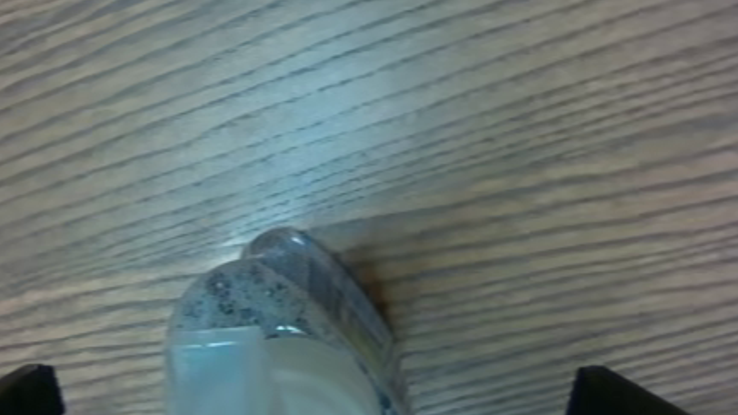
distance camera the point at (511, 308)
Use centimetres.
23.9 cm
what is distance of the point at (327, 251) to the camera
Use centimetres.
23.3 cm
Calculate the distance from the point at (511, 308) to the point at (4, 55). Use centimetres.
24.5 cm
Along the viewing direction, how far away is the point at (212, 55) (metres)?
0.229 m
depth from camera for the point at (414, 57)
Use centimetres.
23.2 cm
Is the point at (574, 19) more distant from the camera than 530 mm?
no
